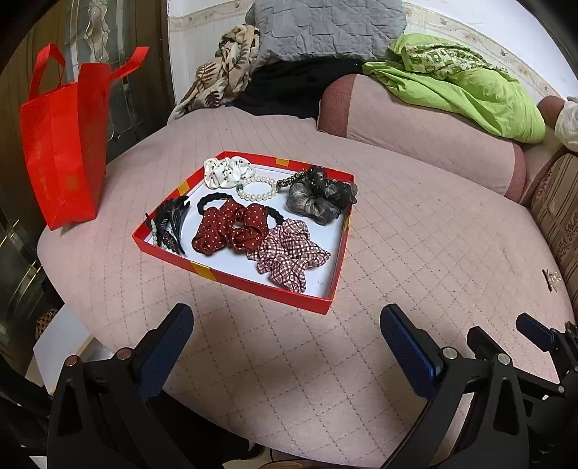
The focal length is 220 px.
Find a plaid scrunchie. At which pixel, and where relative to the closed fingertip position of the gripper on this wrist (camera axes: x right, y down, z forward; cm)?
[289,254], offset (0.2, -2.0, 10.6)

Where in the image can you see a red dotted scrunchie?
[231,231]

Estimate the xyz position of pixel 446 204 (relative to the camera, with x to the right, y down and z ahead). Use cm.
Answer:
(34.2, -7.8, 38.5)

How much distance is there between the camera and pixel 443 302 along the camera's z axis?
0.231m

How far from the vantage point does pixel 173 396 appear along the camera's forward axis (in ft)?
0.498

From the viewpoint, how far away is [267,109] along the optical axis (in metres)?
0.650

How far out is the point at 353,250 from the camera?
0.944ft

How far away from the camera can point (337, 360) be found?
18.7 cm

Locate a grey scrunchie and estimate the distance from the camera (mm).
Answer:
(320, 200), 291 mm

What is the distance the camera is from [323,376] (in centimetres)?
17.6

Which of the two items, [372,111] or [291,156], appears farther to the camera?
[372,111]

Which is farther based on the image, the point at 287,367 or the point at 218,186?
the point at 218,186

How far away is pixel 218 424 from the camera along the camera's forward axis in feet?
0.462

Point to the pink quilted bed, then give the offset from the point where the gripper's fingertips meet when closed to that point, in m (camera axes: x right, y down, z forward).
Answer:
(415, 253), offset (0.191, -0.017, 0.161)

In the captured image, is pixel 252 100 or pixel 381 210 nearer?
pixel 381 210

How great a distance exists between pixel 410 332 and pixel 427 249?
278mm

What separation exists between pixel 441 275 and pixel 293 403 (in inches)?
10.20

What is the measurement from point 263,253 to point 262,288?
39 millimetres

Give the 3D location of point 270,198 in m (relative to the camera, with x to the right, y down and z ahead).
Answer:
(-0.027, -0.067, 0.341)

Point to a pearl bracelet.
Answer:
[257,189]

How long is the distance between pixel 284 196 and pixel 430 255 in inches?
9.79

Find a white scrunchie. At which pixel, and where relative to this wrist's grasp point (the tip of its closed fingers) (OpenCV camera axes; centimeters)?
(226, 171), offset (-10.1, -14.8, 21.0)

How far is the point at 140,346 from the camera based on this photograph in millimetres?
66
